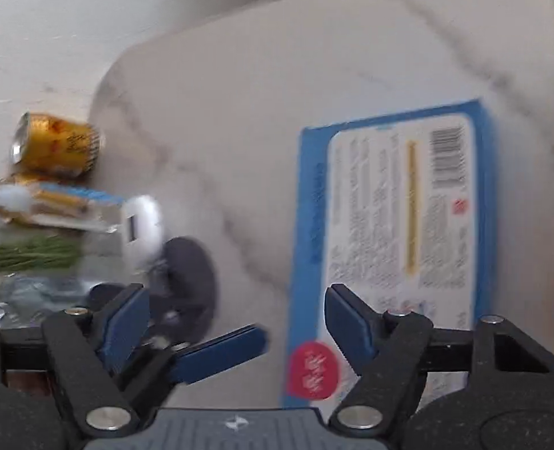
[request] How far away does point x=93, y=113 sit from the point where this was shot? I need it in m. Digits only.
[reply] 0.48
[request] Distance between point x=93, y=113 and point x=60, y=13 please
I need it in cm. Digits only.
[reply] 14
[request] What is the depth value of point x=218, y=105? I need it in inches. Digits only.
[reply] 13
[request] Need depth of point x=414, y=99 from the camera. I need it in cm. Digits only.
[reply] 22
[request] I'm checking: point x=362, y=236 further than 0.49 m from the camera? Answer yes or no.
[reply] No.
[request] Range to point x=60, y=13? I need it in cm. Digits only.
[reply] 43
